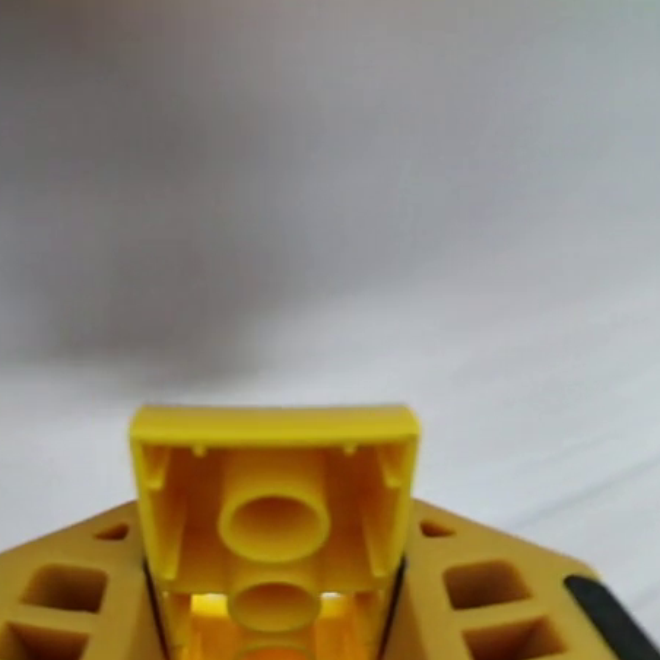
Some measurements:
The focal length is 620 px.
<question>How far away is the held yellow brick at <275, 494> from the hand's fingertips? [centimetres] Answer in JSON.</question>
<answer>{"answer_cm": 3.3}</answer>
